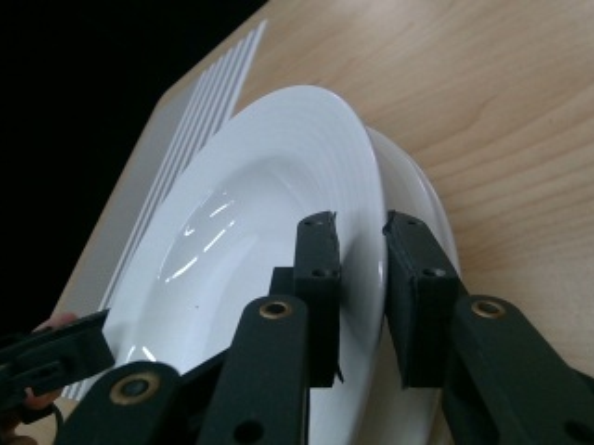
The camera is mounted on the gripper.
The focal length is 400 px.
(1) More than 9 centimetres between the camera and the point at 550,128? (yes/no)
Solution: Yes.
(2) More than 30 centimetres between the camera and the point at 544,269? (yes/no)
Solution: No.
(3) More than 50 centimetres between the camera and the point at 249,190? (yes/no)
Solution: No.
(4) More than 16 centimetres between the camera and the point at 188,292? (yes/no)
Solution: Yes.
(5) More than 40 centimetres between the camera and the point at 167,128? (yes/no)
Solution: Yes.
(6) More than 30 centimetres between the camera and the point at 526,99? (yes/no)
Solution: No.
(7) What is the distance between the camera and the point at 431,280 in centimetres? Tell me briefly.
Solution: 7.3 centimetres, roughly.
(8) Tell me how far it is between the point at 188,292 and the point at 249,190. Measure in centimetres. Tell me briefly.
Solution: Roughly 6.9 centimetres in a straight line.
